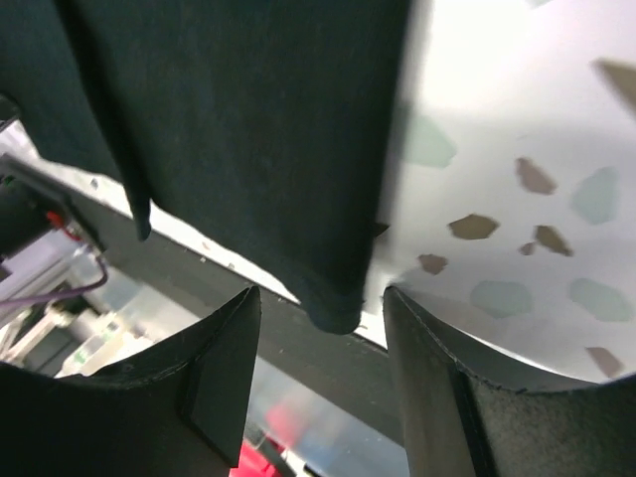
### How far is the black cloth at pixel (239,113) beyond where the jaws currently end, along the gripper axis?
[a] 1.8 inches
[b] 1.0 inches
b

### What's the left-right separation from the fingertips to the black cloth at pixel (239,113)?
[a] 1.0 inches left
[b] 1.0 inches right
a

